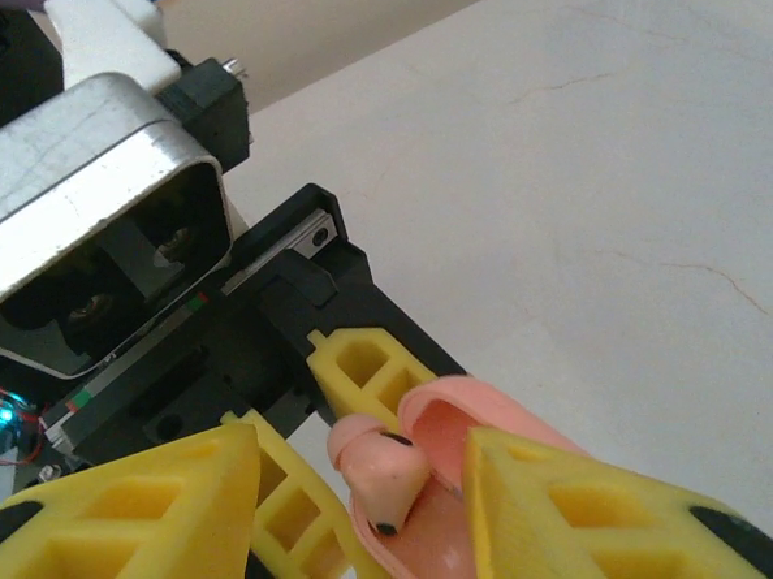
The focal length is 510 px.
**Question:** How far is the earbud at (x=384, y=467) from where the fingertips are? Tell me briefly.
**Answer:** The distance from the fingertips to the earbud at (x=384, y=467) is 0.7 centimeters.

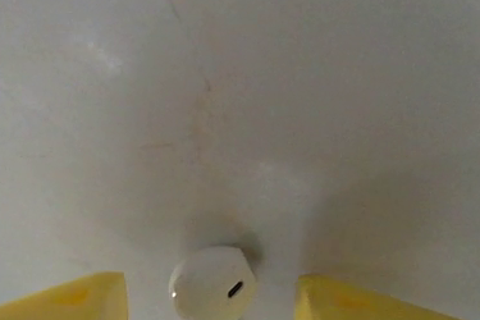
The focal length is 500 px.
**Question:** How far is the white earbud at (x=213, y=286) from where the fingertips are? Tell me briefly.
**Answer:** The distance from the fingertips to the white earbud at (x=213, y=286) is 0.4 centimeters.

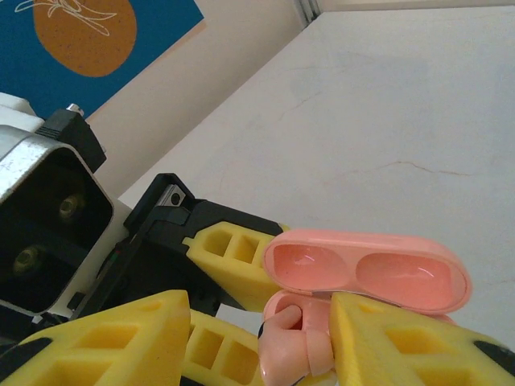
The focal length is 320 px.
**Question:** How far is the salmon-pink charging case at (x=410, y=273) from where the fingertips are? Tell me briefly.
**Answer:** The distance from the fingertips to the salmon-pink charging case at (x=410, y=273) is 4.4 centimeters.

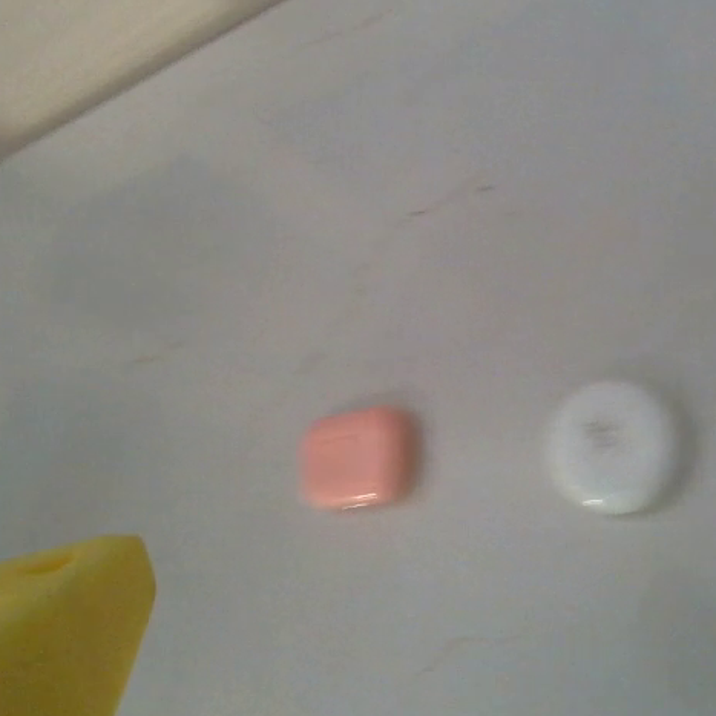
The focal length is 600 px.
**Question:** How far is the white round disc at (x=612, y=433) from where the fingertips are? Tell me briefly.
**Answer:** The distance from the fingertips to the white round disc at (x=612, y=433) is 13.7 centimeters.

